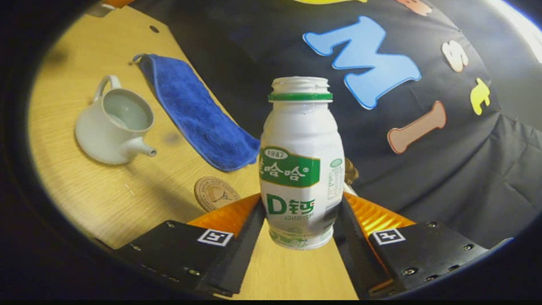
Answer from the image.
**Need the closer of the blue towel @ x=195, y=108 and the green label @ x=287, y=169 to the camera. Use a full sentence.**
Of the blue towel @ x=195, y=108 and the green label @ x=287, y=169, the shallower in depth is the green label.

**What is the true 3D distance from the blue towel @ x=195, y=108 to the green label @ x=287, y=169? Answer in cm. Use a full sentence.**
Measured point to point, the blue towel @ x=195, y=108 and the green label @ x=287, y=169 are 29.8 centimetres apart.

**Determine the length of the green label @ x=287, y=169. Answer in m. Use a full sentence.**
The maximum extent of the green label @ x=287, y=169 is roughly 0.039 metres.

